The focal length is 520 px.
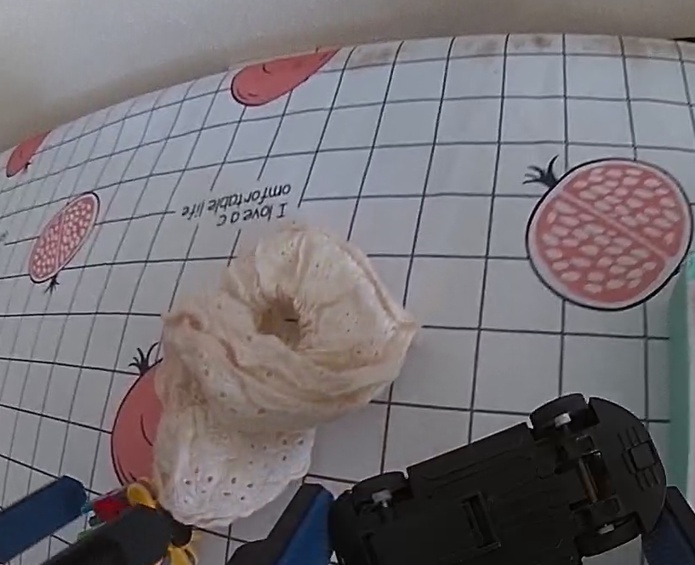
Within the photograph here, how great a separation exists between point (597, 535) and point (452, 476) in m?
0.032

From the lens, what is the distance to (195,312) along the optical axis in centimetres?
17.8

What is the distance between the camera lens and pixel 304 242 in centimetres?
18.6

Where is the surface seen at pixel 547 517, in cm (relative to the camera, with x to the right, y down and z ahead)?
(3.8, 4.6, 8.9)

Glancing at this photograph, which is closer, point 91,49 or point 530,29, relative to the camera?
point 530,29

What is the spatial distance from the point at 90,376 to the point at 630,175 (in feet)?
0.879

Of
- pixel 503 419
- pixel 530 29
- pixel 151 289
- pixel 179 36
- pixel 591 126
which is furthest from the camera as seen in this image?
pixel 179 36

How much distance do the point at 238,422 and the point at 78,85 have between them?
0.400m

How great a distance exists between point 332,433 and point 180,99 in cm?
24.8

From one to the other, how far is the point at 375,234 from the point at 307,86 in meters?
0.117

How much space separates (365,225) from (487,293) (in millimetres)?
62

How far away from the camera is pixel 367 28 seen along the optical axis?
1.077ft

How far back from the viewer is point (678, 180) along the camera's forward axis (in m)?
0.182

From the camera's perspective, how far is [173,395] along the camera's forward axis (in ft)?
0.580

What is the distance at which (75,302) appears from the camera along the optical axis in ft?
0.887

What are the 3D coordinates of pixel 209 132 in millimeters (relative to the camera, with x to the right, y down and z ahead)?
(-84, -88, 293)

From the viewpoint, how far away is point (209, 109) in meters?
0.304

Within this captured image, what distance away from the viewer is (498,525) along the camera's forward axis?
0.300ft

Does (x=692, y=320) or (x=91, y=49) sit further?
(x=91, y=49)

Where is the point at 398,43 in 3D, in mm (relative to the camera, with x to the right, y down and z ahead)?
(22, -136, 276)

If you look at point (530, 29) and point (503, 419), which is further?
point (530, 29)

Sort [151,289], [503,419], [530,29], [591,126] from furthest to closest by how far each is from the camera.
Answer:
[530,29] → [151,289] → [591,126] → [503,419]

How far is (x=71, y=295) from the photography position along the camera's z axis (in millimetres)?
275
